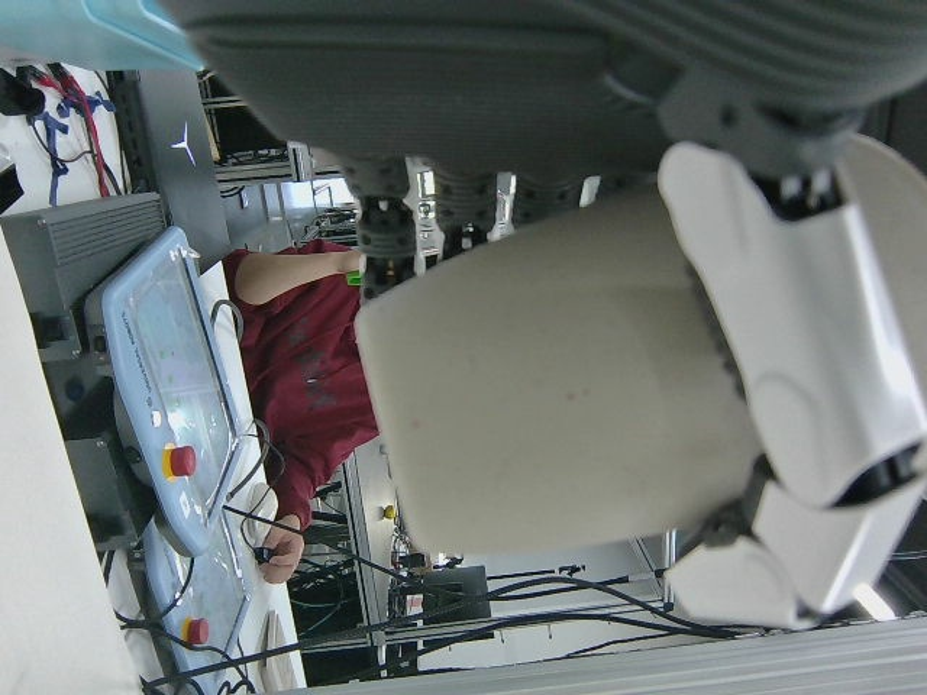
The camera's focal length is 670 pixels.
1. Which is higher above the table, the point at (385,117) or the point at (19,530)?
The point at (385,117)
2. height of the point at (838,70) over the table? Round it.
34 centimetres
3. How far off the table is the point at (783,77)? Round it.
34 centimetres
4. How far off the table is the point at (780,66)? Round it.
34 centimetres
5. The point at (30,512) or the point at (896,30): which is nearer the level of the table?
The point at (30,512)
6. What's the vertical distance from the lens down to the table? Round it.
31 centimetres
